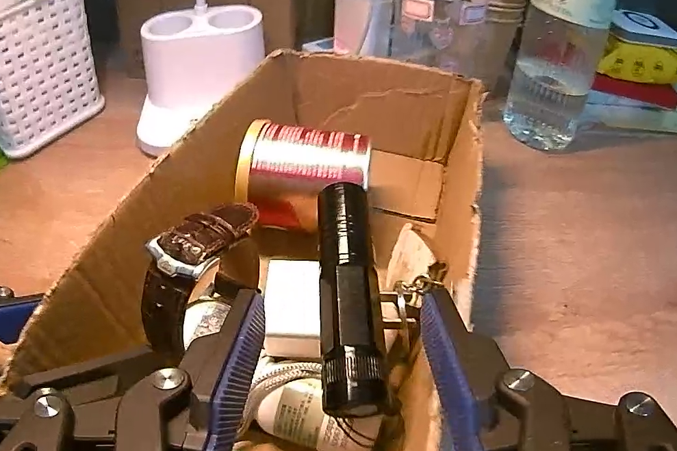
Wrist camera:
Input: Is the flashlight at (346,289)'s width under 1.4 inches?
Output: Yes
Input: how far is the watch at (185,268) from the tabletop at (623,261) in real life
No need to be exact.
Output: 25 centimetres
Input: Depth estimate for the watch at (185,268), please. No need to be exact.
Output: 13 centimetres
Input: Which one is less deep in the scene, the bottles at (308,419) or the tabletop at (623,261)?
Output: The bottles
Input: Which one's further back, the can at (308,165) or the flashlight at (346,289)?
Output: The can
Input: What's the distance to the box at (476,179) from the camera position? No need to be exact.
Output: 16 centimetres
